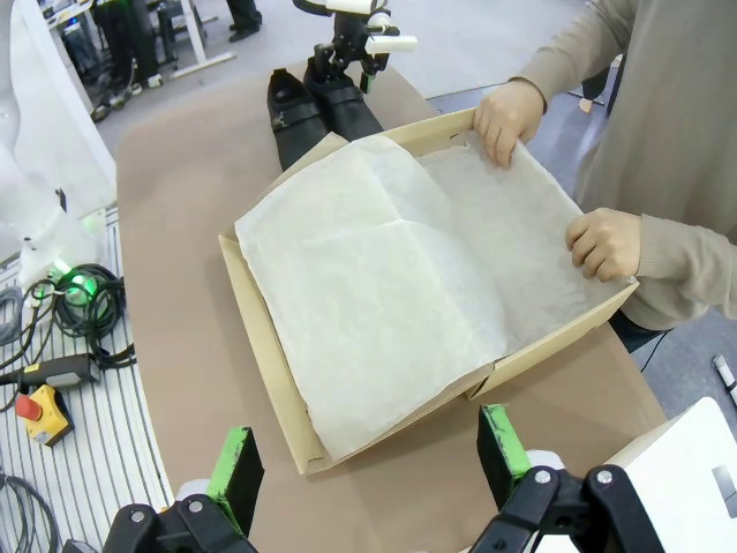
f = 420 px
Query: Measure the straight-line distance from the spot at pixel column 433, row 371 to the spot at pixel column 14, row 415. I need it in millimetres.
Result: 729 mm
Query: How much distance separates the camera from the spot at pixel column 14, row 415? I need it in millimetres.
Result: 526 mm
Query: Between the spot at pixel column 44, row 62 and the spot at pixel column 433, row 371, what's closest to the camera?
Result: the spot at pixel column 433, row 371
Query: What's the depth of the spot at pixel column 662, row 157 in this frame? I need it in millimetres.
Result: 385 mm
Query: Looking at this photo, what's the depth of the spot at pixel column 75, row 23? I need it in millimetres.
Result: 1983 mm
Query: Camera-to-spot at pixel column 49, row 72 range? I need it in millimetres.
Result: 993 mm
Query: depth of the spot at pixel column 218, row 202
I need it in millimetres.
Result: 641 mm
